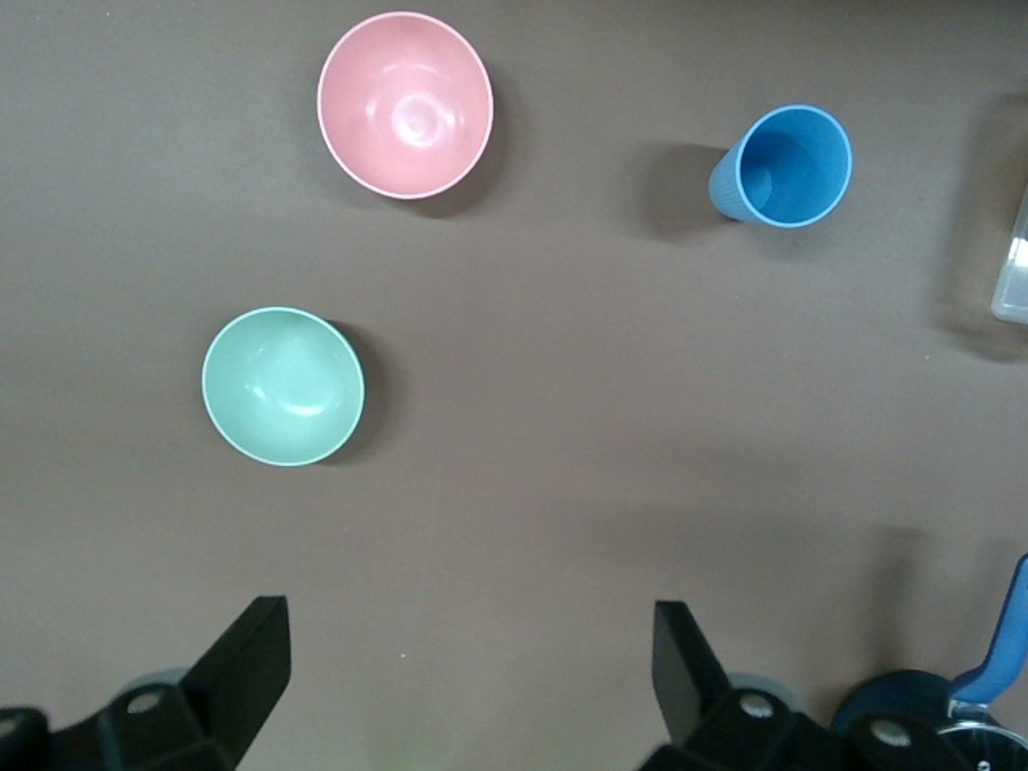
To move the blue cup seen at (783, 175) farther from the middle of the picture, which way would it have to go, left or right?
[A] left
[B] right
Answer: [B]
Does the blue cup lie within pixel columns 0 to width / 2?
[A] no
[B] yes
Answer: [A]
